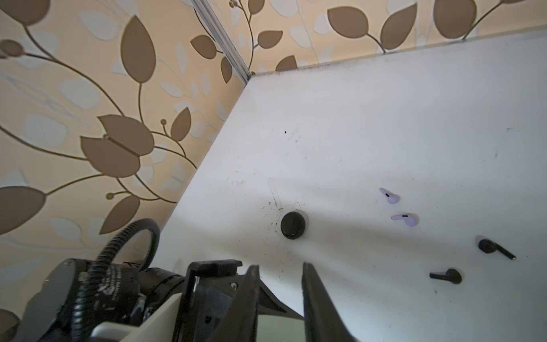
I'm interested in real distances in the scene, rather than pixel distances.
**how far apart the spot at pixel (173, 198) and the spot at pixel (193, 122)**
Approximately 25.0 centimetres

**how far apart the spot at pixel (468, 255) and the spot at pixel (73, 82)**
Approximately 77.9 centimetres

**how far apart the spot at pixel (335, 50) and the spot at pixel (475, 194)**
Approximately 48.9 centimetres

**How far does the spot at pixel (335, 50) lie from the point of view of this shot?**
Approximately 58.1 centimetres

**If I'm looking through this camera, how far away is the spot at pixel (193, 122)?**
Approximately 66.1 centimetres

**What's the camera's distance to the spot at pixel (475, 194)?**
Approximately 28.2 centimetres

